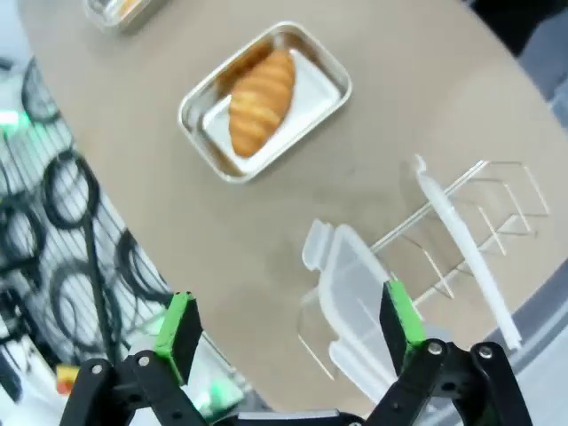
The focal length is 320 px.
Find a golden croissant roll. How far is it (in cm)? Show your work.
Position in the image: (261, 97)
Edges: (231, 98), (288, 108)
Size in pixels = sqrt((288 - 231)^2 + (108 - 98)^2) = 58 px
Physical size ≈ 6.9 cm
Distance = focal length * physical size / size in pixels = 320 * 6.9 / 58 = 38.1 cm
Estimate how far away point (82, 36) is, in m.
0.428
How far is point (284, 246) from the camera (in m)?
0.404
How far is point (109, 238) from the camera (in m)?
0.587
